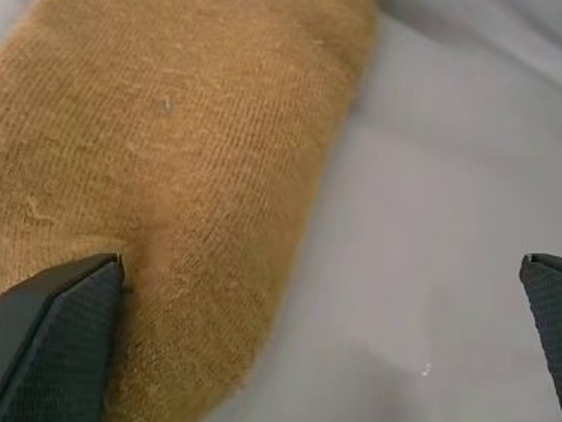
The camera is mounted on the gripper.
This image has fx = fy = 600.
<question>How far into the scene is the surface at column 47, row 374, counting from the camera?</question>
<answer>6.7 cm</answer>
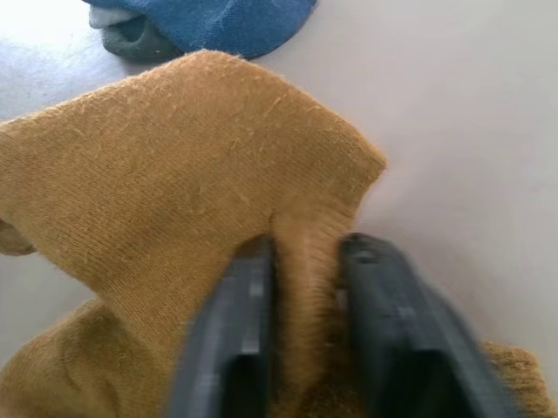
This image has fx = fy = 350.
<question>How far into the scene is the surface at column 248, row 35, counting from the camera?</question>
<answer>16.5 cm</answer>
